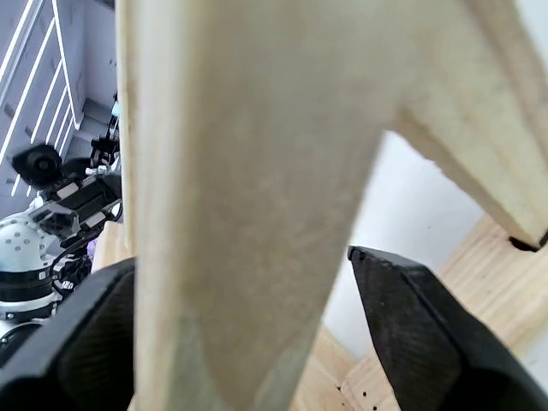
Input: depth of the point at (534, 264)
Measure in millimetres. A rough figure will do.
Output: 97
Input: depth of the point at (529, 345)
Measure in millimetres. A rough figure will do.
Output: 95
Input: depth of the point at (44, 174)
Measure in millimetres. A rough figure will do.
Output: 238
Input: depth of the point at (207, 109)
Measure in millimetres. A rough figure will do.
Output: 51
